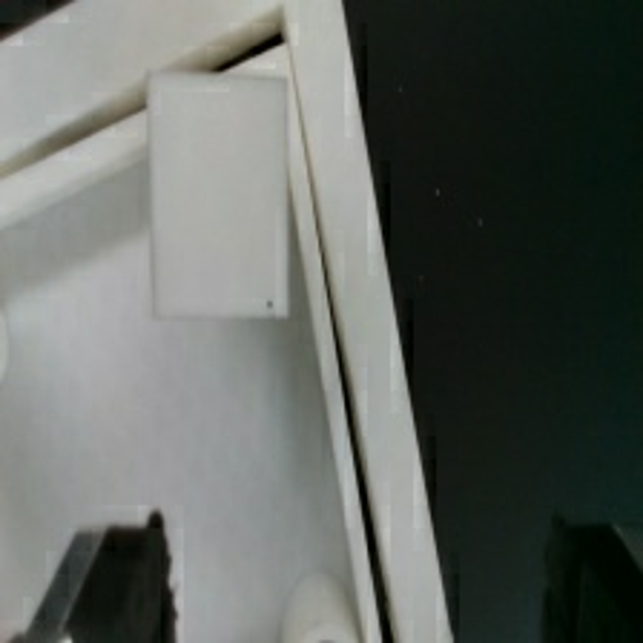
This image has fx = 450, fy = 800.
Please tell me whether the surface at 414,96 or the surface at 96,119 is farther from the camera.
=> The surface at 414,96.
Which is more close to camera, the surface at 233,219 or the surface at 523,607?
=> The surface at 233,219.
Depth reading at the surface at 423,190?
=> 20.0 cm.
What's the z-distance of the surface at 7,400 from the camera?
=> 18.4 cm.
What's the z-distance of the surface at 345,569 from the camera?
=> 20.5 cm.
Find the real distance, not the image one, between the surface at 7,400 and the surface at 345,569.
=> 14.7 cm.
